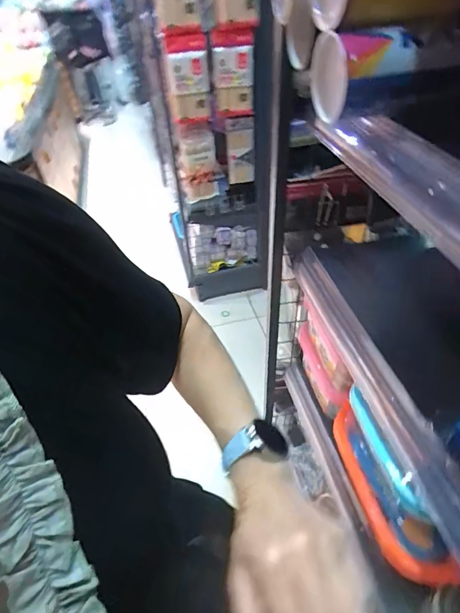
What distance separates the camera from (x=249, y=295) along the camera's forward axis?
6.299ft

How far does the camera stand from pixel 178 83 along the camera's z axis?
123.4 cm

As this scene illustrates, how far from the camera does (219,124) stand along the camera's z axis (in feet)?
4.67

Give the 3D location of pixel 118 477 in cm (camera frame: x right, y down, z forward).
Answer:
(-9.5, 14.6, 33.0)

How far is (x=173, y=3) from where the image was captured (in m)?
1.08

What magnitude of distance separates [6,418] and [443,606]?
21.88 inches

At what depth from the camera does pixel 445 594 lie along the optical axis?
468 millimetres

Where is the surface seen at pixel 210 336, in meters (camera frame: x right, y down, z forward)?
(-0.021, 0.032, 0.411)

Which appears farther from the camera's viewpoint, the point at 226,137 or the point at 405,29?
the point at 226,137

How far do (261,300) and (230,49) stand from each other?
1.03m

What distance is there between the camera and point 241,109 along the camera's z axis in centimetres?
132.6

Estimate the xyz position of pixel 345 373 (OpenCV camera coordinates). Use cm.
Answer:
(18.2, 10.6, 60.6)

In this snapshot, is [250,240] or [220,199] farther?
[250,240]

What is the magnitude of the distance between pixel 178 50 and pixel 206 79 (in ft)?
0.39

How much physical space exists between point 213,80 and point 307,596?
4.679ft

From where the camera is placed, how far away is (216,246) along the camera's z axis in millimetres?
1780

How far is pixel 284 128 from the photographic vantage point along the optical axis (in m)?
0.55

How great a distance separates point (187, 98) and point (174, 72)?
3.34 inches

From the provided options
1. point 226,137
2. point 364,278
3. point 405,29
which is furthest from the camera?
point 226,137

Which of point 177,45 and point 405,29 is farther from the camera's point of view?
point 177,45

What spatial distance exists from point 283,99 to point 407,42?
0.743 feet

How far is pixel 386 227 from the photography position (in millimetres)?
726

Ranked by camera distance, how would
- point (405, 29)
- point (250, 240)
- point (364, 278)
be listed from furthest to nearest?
point (250, 240) → point (364, 278) → point (405, 29)
